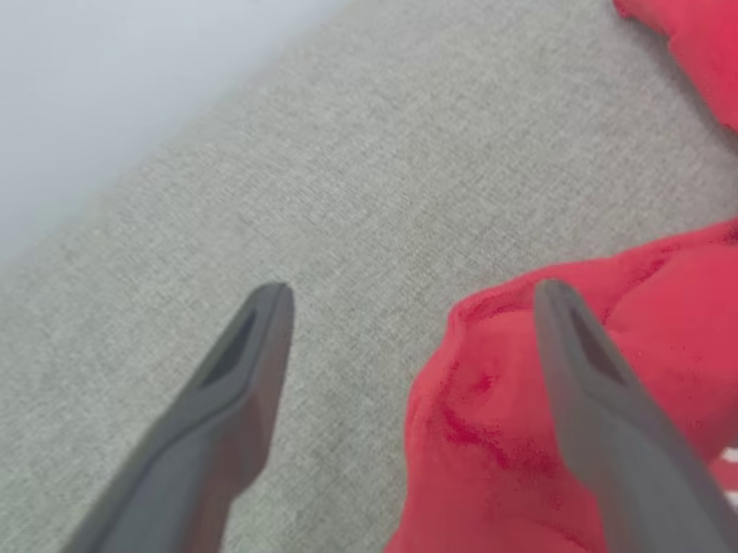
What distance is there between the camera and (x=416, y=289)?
0.622ft

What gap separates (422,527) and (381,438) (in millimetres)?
44

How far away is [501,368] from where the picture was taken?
0.472 feet

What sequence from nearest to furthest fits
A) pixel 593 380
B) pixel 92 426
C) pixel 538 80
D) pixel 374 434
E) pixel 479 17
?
pixel 593 380, pixel 374 434, pixel 92 426, pixel 538 80, pixel 479 17

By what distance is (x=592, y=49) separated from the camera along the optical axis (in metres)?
0.223

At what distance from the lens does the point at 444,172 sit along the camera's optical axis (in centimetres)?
21.2

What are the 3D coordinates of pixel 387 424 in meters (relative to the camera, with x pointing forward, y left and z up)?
(0.170, -0.005, -0.040)

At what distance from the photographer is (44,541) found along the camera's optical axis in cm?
18.1

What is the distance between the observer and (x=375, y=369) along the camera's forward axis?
0.179m

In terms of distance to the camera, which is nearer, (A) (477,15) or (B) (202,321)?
(B) (202,321)

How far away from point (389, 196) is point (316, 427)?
8.2 cm

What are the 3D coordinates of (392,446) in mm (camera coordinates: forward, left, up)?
(166, -6, -45)

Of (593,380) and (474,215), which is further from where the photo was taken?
(474,215)

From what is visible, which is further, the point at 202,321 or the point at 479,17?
the point at 479,17

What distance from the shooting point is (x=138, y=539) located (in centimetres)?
6.7

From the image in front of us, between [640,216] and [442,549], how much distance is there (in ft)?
0.378

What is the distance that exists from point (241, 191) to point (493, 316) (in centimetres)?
12.1

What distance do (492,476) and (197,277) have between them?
130mm

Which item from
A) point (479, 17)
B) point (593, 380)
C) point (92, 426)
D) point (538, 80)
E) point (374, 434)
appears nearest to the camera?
point (593, 380)

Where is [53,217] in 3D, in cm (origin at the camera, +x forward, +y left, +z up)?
(41.1, 19.9, 3.8)

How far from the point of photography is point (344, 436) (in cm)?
17.2

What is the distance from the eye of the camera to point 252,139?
258 millimetres

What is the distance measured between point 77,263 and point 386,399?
14.2 cm
